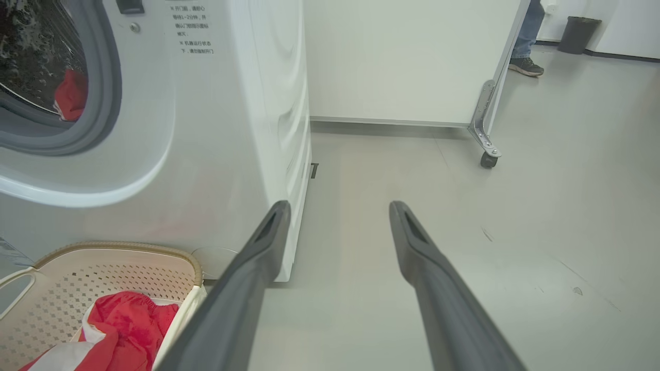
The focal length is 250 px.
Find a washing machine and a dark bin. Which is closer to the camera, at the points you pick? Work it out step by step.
Washing machine: at (206, 129), depth ≈ 25.9 cm
Dark bin: at (578, 33), depth ≈ 207.2 cm
Depths: 25.9 < 207.2
Answer: washing machine
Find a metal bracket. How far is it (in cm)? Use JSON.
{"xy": [481, 111], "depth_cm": 79.4}
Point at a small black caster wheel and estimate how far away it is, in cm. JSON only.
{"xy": [488, 159], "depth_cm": 75.2}
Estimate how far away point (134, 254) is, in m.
0.386
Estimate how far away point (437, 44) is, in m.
0.679
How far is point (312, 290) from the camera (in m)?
0.477
